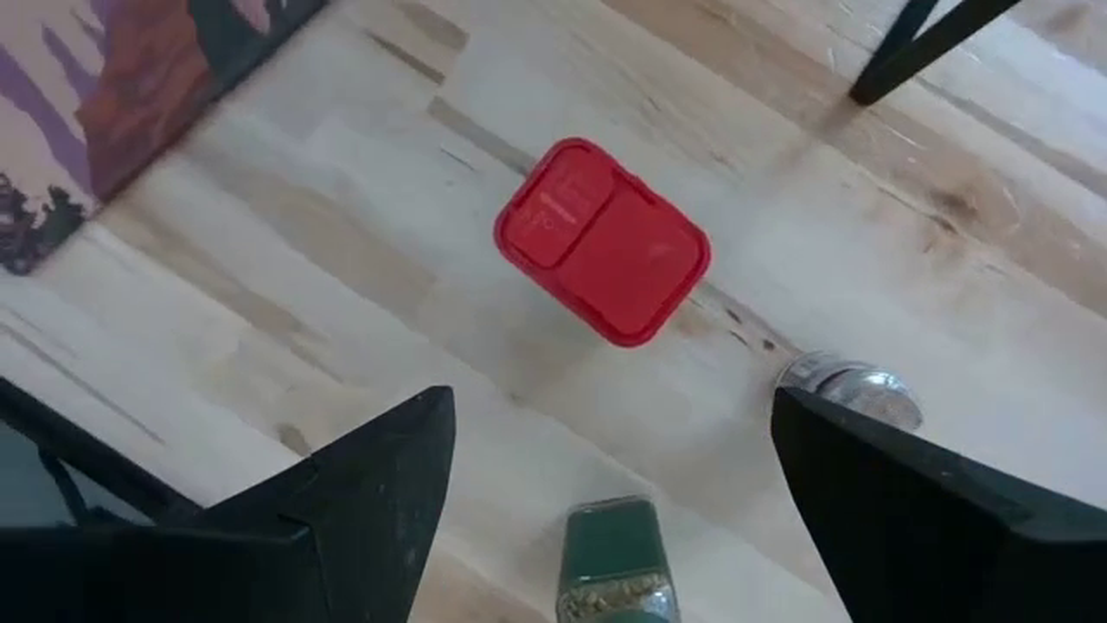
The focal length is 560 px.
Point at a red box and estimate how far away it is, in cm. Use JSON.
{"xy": [602, 241], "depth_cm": 18.5}
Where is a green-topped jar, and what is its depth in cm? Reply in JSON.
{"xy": [609, 558], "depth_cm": 21.8}
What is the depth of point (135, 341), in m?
0.283
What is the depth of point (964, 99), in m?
0.253
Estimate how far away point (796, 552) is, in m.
0.272
